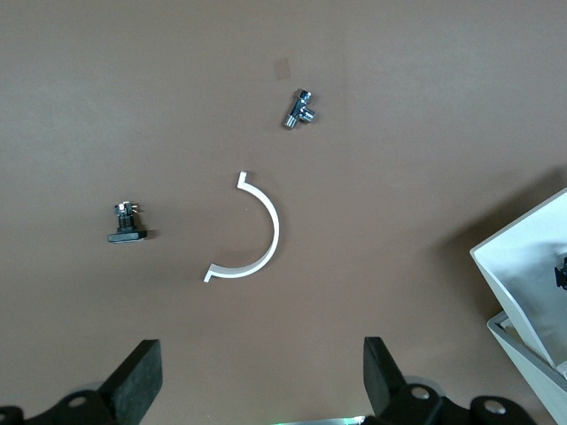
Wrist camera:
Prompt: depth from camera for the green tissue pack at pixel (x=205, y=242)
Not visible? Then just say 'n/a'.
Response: n/a

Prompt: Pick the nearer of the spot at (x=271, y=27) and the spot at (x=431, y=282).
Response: the spot at (x=271, y=27)

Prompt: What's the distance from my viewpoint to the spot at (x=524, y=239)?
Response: 56 cm

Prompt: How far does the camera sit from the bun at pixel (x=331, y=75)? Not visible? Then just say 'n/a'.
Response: n/a

